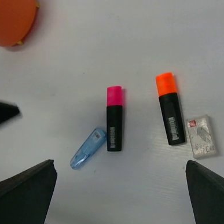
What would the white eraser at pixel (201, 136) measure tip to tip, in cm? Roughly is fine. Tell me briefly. 5 centimetres, roughly.
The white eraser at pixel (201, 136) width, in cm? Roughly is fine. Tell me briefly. Close to 3 centimetres.
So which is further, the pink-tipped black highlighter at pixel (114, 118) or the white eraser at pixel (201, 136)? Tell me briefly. The pink-tipped black highlighter is more distant.
